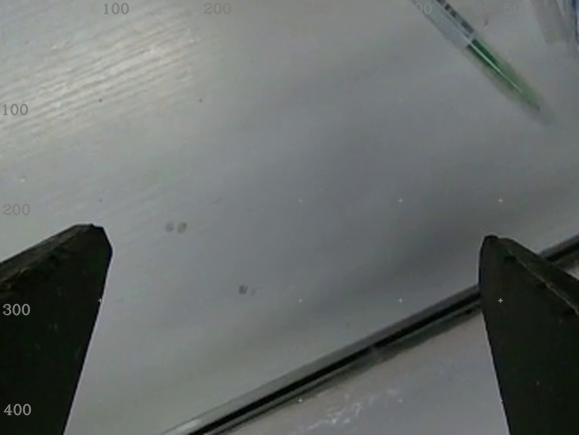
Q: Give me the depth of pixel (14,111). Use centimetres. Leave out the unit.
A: 29
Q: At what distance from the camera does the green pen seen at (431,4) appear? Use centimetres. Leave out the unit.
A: 29
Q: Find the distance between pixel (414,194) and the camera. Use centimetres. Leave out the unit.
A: 31
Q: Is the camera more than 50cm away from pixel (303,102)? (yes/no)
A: no
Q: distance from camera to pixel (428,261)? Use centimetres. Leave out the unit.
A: 32
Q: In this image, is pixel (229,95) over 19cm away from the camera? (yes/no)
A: yes
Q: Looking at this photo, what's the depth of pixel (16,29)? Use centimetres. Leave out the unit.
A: 28
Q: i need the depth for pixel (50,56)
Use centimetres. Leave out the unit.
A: 29
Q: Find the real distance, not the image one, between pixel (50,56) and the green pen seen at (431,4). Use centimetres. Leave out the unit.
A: 16
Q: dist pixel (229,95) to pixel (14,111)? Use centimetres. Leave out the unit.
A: 9
